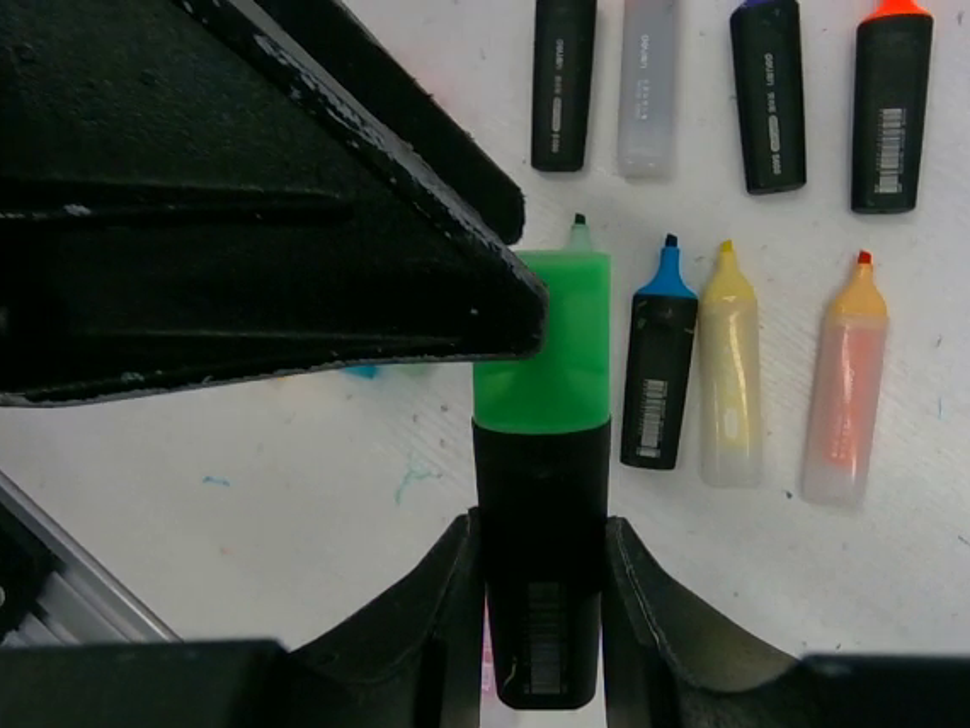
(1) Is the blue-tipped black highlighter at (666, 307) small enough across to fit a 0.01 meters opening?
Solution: No.
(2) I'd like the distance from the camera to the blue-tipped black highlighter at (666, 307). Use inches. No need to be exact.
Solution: Estimated at 11 inches.
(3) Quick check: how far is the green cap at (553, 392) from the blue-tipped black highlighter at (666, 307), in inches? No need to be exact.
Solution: approx 7 inches
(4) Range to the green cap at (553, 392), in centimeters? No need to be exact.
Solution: The depth is 12 centimeters.
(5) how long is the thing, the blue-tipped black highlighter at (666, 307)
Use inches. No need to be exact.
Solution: I'd put the blue-tipped black highlighter at (666, 307) at 4 inches.
